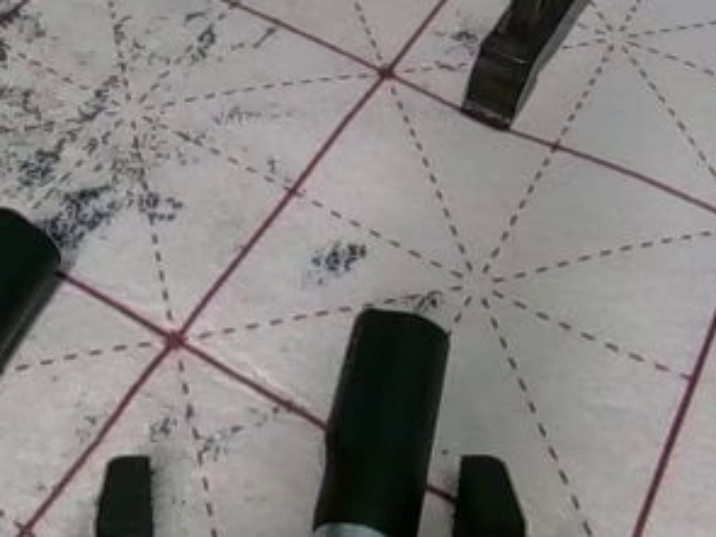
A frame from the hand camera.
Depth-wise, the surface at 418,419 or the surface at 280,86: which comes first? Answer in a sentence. The surface at 418,419 is closer.
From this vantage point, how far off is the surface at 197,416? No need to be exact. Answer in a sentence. I'd say 20 cm.
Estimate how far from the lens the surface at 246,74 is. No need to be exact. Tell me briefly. Estimated at 25 cm.
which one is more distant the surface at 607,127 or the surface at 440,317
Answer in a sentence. I'd go with the surface at 607,127.
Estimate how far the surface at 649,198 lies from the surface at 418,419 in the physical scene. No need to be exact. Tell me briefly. Around 9 cm, point to point.
